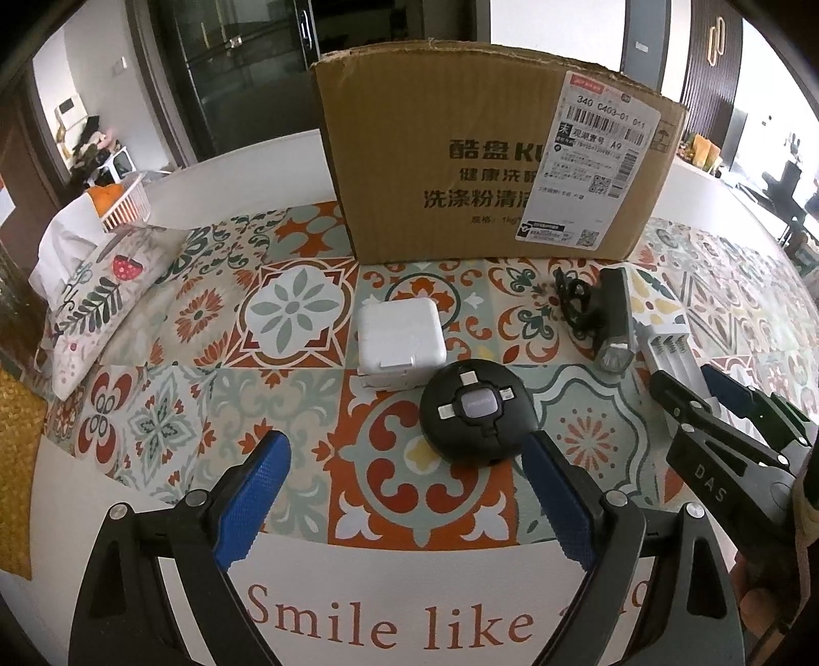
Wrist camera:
Is the white power adapter more than 3 in in width? (Y/N)
Answer:
N.
Depth of the cardboard box from the viewer? Reply in plain English.
Answer:
It's about 6.0 in away.
